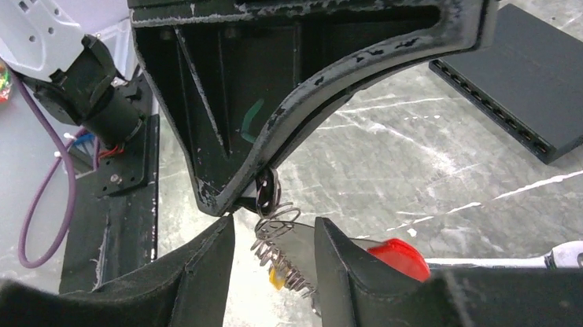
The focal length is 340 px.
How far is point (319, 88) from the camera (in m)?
0.083
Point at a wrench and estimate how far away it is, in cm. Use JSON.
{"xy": [562, 255], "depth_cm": 24.9}
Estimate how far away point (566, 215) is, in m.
0.269
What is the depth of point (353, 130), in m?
0.368
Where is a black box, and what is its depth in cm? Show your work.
Position in the image: (537, 81)
Edges: (497, 123), (569, 36)
Apparent size = sqrt((569 - 497)^2 + (123 - 36)^2) = 113 px
Actual size ≈ 10.6 cm
Distance = focal length * actual size / apparent size = 340 * 10.6 / 113 = 31.9 cm
